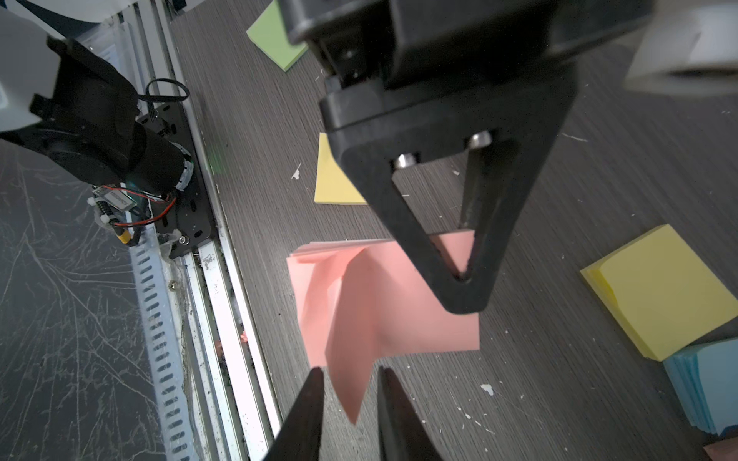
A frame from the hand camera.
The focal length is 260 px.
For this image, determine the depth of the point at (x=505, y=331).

Roughly 233 mm.

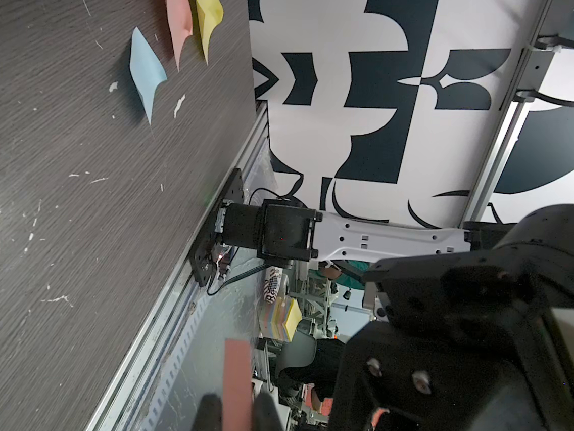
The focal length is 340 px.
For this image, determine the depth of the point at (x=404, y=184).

Roughly 806 mm.

